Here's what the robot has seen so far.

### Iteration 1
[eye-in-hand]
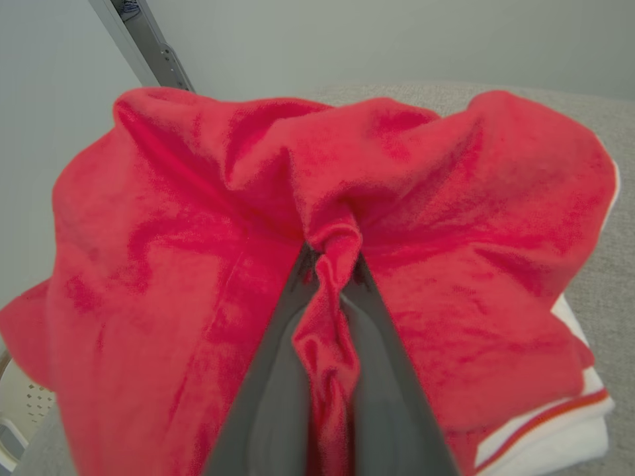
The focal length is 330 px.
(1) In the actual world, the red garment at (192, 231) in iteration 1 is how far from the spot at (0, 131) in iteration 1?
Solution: 38.9cm

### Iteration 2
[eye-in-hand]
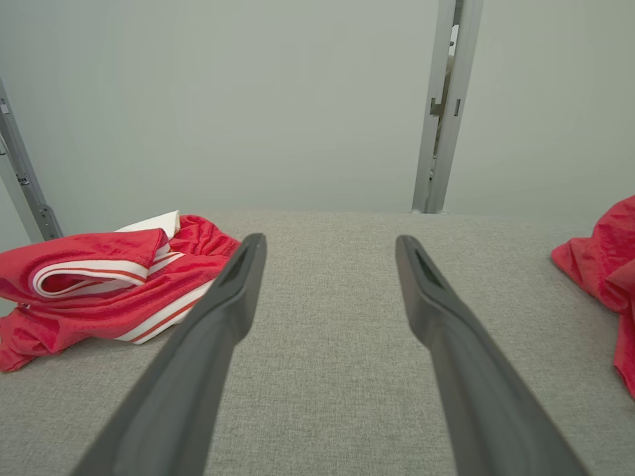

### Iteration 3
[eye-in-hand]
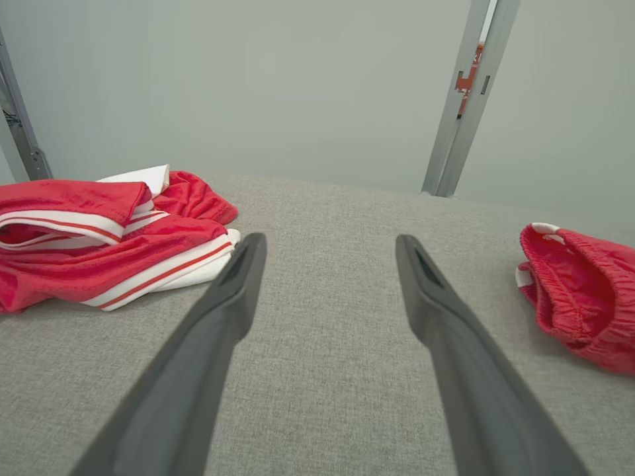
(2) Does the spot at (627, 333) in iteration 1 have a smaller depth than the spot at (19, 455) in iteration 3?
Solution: yes
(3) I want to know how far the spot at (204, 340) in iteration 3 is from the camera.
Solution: 7.0cm
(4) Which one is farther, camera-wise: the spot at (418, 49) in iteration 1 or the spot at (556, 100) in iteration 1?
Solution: the spot at (418, 49) in iteration 1
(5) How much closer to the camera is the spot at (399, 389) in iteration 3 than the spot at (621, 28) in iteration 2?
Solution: 37.3cm
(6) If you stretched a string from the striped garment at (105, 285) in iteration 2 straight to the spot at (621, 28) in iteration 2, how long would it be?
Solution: 93.5cm
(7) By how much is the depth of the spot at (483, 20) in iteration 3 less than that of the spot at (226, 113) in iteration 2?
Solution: 14.7cm
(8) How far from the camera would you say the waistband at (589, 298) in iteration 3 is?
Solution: 21.9cm
